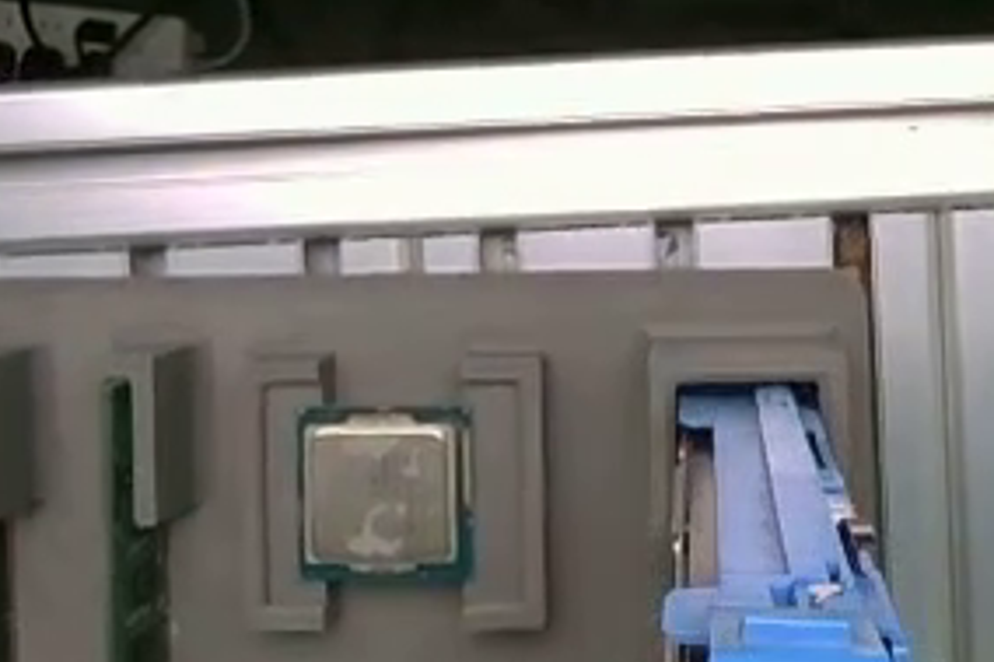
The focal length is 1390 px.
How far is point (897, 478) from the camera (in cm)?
31.6
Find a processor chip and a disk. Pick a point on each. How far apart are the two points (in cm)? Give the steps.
Processor chip: at (383, 492), depth ≈ 29.5 cm
Disk: at (771, 502), depth ≈ 18.9 cm
Difference across the image ≈ 8.0 cm
Depth difference = 29.5 - 18.9 = 10.6 cm
Straight-line distance = sqrt(difference across the image^2 + depth difference^2) = sqrt(8.0^2 + 10.6^2) = 13.3 cm
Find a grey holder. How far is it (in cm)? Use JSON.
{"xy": [582, 327], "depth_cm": 30.8}
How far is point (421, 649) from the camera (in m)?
0.31
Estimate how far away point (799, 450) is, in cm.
21.0
